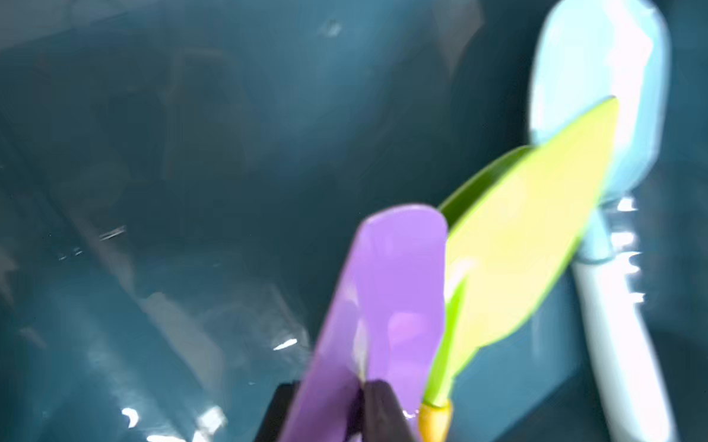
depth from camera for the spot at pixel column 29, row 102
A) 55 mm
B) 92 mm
B
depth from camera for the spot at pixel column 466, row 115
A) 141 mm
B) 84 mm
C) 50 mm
A
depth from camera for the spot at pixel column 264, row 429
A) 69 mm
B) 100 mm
A
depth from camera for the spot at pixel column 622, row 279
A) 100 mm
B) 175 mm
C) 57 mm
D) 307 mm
B
